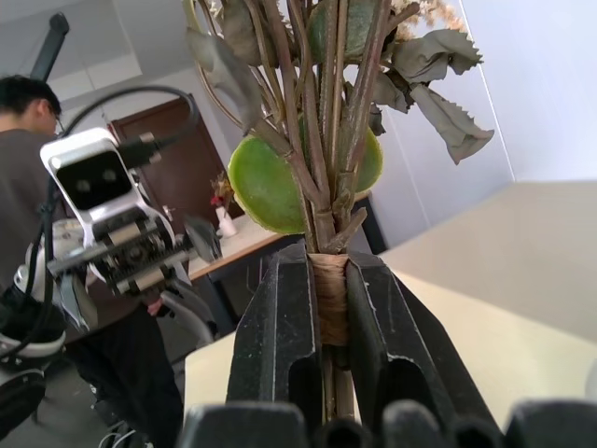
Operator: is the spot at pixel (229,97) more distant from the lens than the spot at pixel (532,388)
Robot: No.
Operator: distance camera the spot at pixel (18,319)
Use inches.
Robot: 11.9
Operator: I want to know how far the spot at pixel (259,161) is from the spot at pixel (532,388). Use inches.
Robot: 13.2
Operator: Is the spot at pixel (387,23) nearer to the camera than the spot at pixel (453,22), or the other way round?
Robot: spot at pixel (387,23)
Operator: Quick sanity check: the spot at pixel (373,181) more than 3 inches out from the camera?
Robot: Yes.
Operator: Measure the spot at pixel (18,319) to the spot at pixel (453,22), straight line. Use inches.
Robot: 14.4
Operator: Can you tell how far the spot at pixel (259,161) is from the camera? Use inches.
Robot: 4.0
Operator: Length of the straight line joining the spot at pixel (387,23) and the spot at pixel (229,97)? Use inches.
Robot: 1.7
